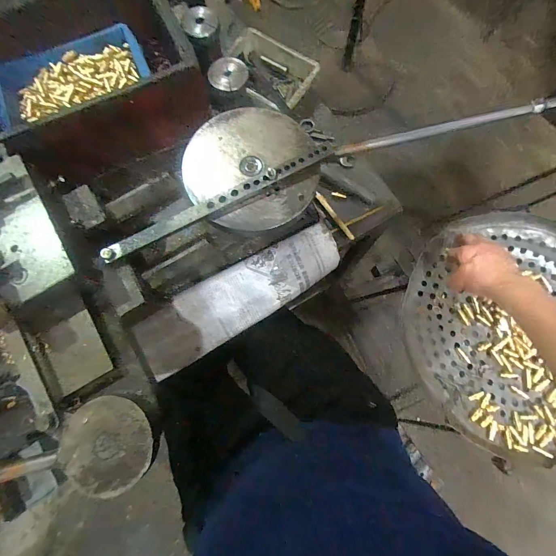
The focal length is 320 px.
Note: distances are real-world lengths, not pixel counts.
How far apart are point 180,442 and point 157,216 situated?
364 mm

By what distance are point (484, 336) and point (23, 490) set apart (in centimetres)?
81.8

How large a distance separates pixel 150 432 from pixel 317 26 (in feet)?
5.575

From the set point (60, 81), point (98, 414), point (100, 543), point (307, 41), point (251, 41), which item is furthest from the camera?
point (307, 41)

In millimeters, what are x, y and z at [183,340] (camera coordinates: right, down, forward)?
(-160, 106, 537)

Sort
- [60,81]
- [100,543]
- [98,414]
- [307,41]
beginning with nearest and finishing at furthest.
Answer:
[98,414], [60,81], [100,543], [307,41]

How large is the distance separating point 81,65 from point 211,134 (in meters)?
0.312

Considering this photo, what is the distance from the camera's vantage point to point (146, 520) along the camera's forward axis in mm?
1156

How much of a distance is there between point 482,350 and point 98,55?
83.6 centimetres

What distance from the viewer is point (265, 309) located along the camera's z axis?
1.810 ft

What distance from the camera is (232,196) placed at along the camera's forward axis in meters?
0.425

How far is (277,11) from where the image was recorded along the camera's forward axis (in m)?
1.430

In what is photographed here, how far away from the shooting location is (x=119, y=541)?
1116mm

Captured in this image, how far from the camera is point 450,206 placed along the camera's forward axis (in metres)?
1.226

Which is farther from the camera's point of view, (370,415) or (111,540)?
(111,540)

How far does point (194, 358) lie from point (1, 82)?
563 mm

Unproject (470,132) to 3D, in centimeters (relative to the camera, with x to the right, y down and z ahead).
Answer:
(77.8, -58.8, 127.6)

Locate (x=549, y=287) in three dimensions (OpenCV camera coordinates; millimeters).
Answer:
(471, 16, 546)

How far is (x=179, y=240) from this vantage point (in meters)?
0.474

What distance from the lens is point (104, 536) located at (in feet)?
3.651

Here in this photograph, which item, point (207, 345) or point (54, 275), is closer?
point (54, 275)

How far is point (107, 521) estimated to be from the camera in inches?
44.43

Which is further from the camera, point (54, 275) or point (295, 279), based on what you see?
point (295, 279)
